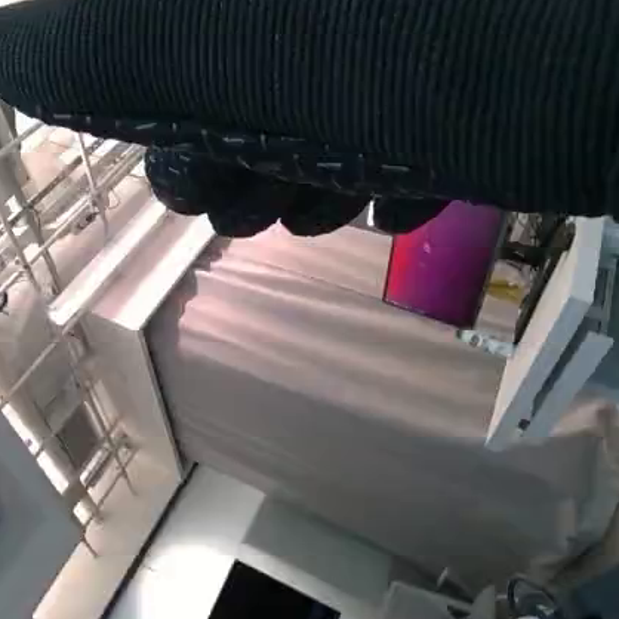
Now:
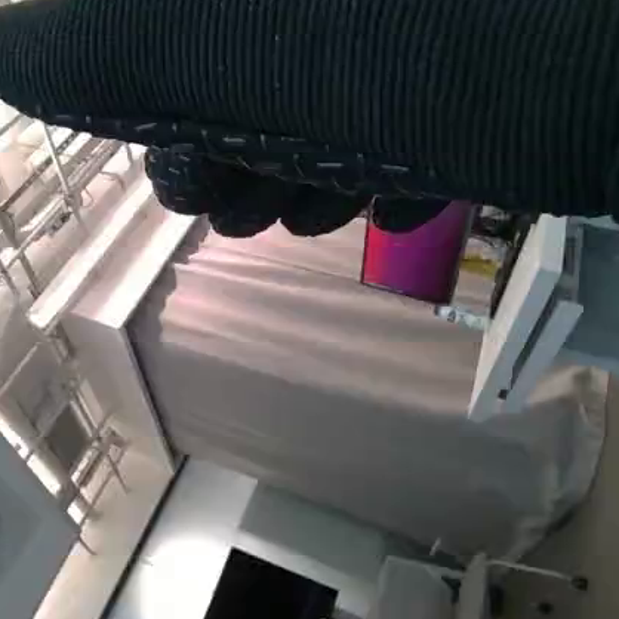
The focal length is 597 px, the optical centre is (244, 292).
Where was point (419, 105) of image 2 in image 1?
on the gripper
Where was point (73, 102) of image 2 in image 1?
on the gripper
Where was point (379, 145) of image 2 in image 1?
on the gripper
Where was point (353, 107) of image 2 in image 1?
on the gripper
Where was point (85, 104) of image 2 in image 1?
on the gripper
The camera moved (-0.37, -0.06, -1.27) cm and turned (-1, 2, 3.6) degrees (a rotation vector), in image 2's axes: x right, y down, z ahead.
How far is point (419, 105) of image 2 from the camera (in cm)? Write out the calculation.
Match in image 1: it moves with the camera, so can't triangulate
Estimated depth ≈ 6.3 cm
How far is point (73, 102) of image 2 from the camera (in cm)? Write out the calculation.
Match in image 1: it moves with the camera, so can't triangulate
Estimated depth ≈ 8.0 cm
